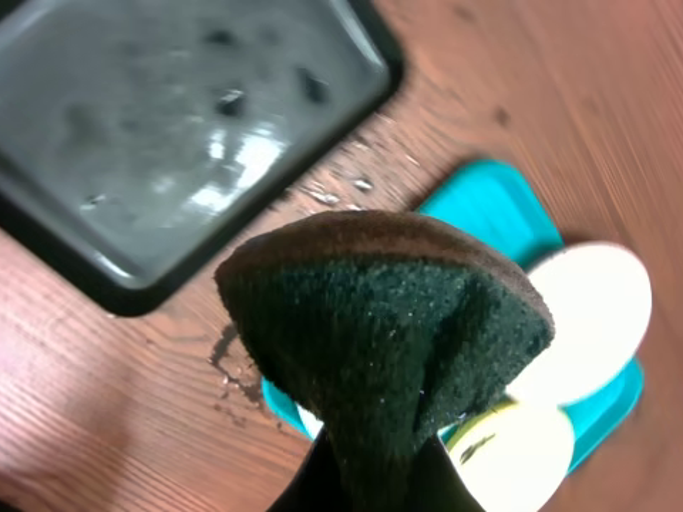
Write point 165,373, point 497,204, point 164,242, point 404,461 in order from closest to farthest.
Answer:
point 404,461 < point 164,242 < point 165,373 < point 497,204

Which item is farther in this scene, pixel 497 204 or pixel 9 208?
pixel 497 204

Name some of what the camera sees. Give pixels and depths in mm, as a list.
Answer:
- sponge (389,320): 71 mm

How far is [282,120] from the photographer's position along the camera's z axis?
1.117ft

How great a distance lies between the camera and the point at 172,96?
31.7 cm

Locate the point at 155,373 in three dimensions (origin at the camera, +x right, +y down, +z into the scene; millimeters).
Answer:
(-148, 94, 381)

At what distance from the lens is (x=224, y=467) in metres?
0.426

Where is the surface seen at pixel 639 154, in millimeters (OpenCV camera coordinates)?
(305, -104, 449)

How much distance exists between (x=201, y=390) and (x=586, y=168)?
0.411 meters

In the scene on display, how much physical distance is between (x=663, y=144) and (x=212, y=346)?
48.4cm

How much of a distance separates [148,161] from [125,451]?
24.2cm

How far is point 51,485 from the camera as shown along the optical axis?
1.266 feet

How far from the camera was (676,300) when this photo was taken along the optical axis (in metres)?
0.534

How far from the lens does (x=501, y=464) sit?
1.721ft

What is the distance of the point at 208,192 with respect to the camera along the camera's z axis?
0.343 metres

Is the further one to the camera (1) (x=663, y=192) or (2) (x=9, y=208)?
(1) (x=663, y=192)

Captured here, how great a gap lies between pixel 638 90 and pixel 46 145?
49.7 centimetres

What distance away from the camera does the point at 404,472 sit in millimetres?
62
